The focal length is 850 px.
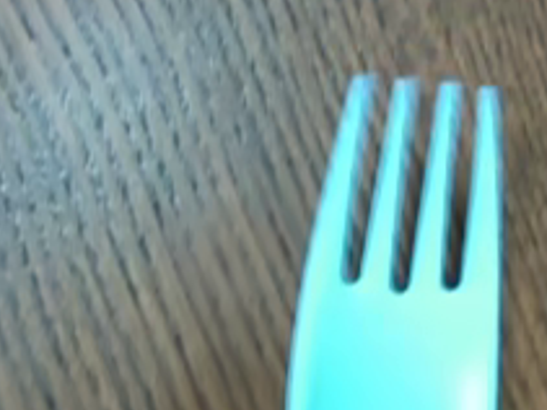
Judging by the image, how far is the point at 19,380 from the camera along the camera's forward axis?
0.100 m

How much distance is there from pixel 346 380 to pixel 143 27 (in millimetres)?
51

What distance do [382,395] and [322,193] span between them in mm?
27

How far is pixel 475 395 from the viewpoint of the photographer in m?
0.104

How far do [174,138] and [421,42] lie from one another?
3.5 cm

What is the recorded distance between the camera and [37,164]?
10.5 cm

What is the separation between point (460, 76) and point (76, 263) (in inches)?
2.18

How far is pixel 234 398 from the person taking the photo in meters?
0.103

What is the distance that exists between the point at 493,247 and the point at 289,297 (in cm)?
2.7

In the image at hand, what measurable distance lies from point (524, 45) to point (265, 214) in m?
0.043

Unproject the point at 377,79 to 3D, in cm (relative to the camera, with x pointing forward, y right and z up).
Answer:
(11.2, 1.4, 1.6)

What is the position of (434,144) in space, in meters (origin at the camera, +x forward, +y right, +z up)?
(0.111, 0.021, 0.008)

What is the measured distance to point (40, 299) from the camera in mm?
102

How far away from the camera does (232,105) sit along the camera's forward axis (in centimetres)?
10.9

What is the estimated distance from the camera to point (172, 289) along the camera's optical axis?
0.104 metres

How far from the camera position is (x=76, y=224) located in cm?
10.4

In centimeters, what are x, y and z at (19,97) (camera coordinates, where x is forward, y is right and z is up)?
(10.6, -3.1, 1.3)

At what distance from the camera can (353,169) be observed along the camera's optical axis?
109 millimetres
